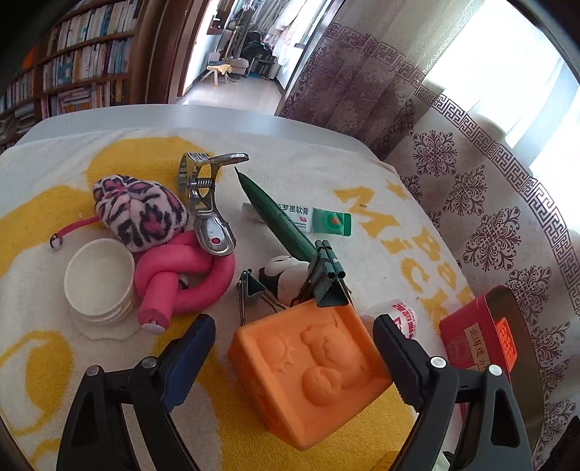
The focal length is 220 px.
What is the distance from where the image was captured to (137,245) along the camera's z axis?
0.100 metres

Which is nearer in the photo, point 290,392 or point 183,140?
point 290,392

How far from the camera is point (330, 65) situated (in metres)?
0.375

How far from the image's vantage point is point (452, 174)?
1.393 feet

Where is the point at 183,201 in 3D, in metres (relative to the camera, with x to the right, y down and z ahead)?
(-0.092, -0.044, 0.166)

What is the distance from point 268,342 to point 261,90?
12.381 ft

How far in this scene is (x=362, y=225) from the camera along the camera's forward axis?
0.779 ft

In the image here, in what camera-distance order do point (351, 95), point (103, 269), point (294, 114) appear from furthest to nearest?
point (294, 114), point (351, 95), point (103, 269)

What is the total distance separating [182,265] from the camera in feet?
0.353

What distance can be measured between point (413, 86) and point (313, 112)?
0.863 ft

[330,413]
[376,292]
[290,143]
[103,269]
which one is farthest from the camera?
[290,143]

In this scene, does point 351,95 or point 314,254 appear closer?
point 314,254

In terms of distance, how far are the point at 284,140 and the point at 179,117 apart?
0.171 meters

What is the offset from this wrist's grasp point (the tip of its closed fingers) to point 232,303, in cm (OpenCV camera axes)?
(-3.8, -0.5, 0.3)

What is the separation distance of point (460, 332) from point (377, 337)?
14.4 centimetres

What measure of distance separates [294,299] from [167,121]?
1.028ft

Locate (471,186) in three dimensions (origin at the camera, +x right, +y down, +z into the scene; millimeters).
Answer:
(374, -145, 342)

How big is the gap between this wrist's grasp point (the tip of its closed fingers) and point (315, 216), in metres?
0.095

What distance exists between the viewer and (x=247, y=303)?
0.131 metres

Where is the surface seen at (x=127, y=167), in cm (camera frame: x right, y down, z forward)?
(-16.6, -8.8, 16.4)

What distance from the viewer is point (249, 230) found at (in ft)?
0.572

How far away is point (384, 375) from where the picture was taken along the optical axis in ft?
0.265

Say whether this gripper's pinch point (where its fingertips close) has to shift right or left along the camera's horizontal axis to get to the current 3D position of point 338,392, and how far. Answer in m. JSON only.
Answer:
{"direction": "right", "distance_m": 0.017}

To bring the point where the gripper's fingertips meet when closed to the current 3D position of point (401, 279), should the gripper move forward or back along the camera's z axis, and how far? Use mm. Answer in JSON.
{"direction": "forward", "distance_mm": 78}

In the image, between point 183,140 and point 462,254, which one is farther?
point 462,254

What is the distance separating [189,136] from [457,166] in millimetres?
566

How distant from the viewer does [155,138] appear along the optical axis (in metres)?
0.207
